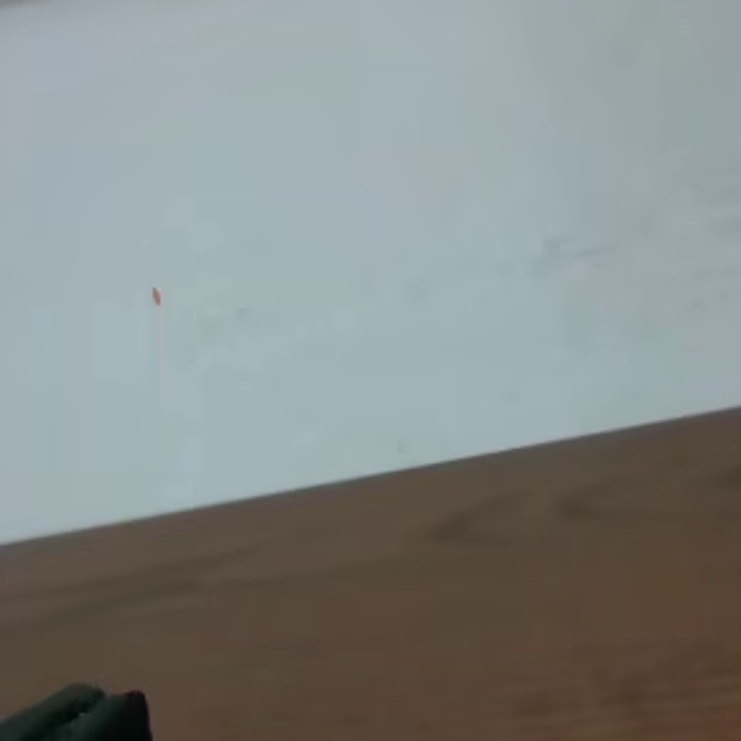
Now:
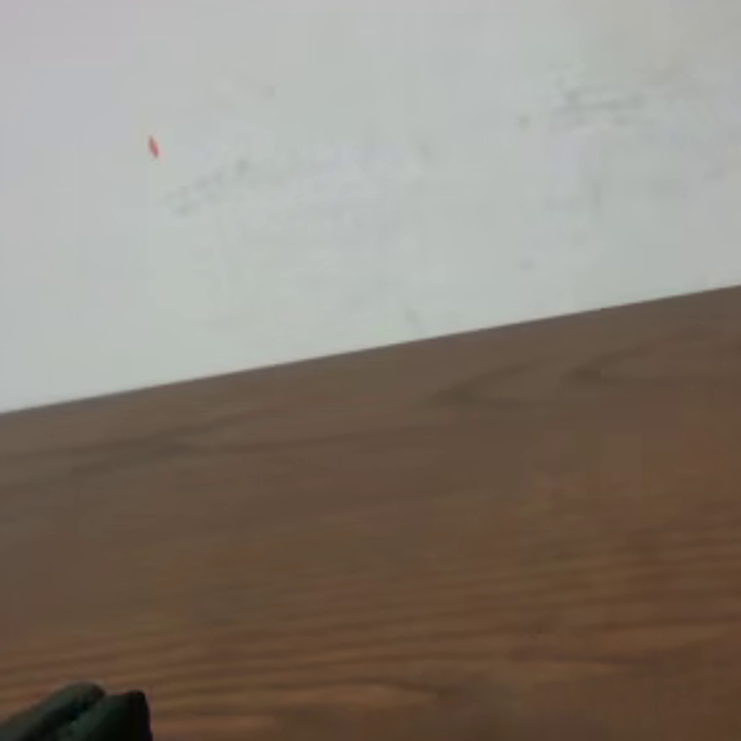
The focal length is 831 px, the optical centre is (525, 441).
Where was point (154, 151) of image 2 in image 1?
[156, 300]
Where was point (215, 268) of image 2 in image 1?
[212, 405]
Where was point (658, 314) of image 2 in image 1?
[639, 441]
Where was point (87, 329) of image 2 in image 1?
[86, 464]
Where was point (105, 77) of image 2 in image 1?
[111, 233]
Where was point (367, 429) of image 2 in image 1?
[361, 565]
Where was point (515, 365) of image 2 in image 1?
[503, 496]
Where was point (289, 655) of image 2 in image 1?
out of view
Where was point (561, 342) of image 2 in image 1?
[547, 471]
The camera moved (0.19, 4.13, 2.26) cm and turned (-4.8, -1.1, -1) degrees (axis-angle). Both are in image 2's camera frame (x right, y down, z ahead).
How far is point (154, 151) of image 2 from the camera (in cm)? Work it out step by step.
Same point in image 1: (156, 300)
Lens distortion: small
With the camera's turn undone = (156, 300) rotated by (4.8, 1.1, 1) degrees = (172, 222)
Parallax in y = 222 − 151 = 71 px
Pixels from centre = 222 − 441 = -219 px
Depth = (focal length × move down − pixels from centre × move ahead) ÷ parallax = (831 × 4.13 − (-219) × 2.26) ÷ 71 = (3432.03 − (-494.94)) ÷ 71 = 3926.97 ÷ 71 = 55.3 cm
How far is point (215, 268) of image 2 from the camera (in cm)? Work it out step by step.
Same point in image 1: (212, 405)
Lens distortion: small
With the camera's turn undone = (212, 405) rotated by (4.8, 1.1, 1) degrees = (229, 330)
Parallax in y = 330 − 268 = 62 px
Pixels from centre = 330 − 441 = -111 px
Depth = (focal length × move down − pixels from centre × move ahead) ÷ parallax = (831 × 4.13 − (-111) × 2.26) ÷ 62 = (3432.03 − (-250.86)) ÷ 62 = 3682.89 ÷ 62 = 59.4 cm
